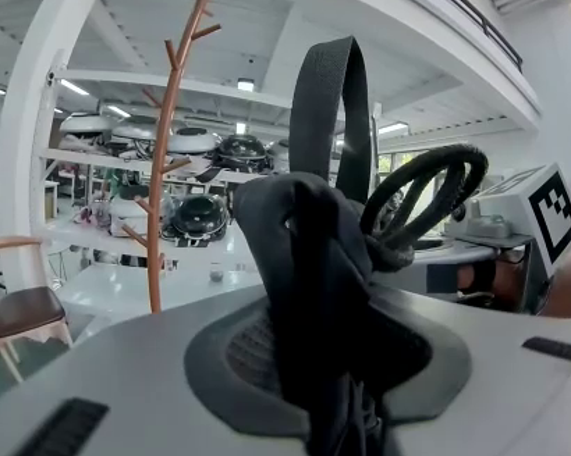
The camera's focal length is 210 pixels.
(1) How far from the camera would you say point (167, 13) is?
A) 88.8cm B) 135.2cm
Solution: B) 135.2cm
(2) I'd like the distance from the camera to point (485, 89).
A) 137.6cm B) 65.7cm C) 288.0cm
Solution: A) 137.6cm
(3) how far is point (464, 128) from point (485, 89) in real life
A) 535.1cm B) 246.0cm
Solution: B) 246.0cm
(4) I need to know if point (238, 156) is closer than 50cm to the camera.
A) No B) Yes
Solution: A) No
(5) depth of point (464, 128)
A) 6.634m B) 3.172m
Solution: B) 3.172m
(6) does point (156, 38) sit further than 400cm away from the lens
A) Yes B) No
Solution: B) No
